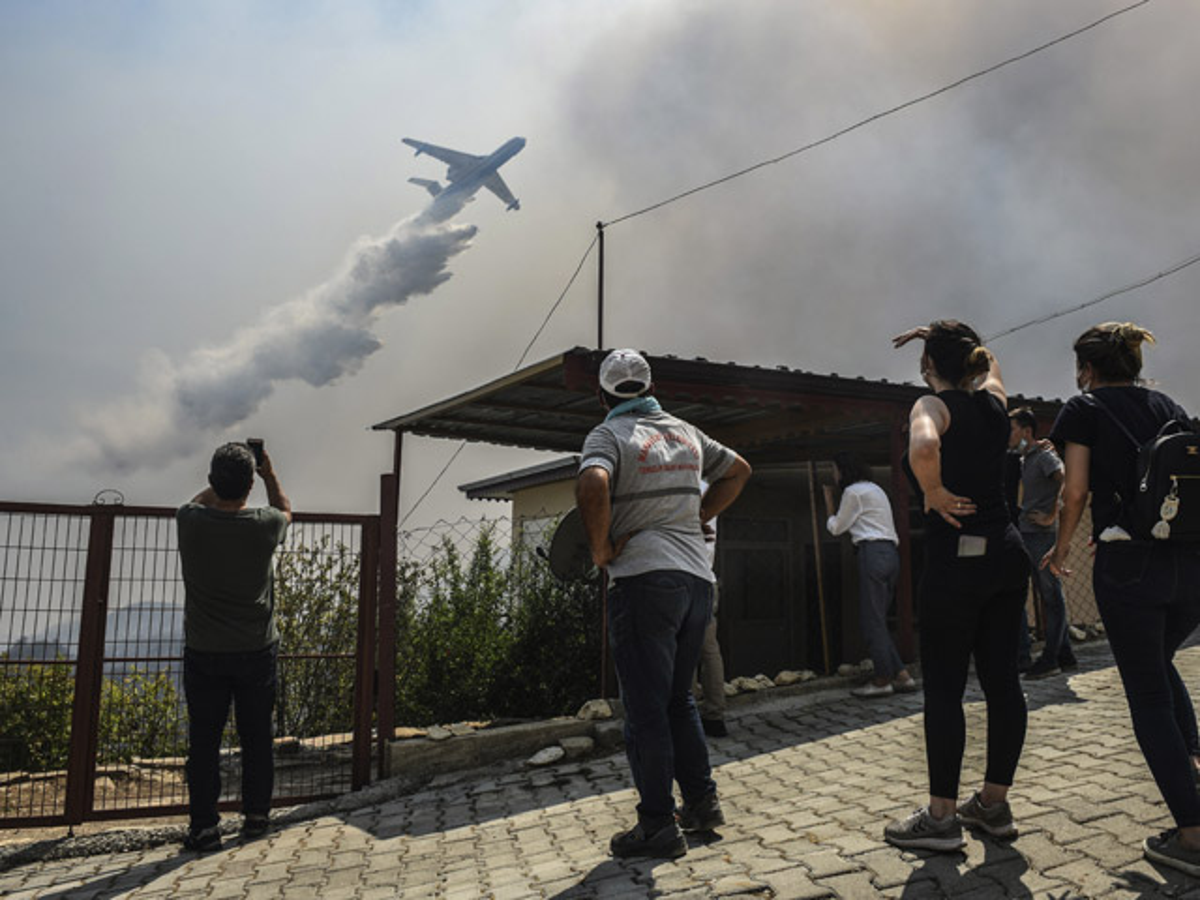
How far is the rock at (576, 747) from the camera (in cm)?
621.9
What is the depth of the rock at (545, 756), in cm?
607.0
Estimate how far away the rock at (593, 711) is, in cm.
672.3
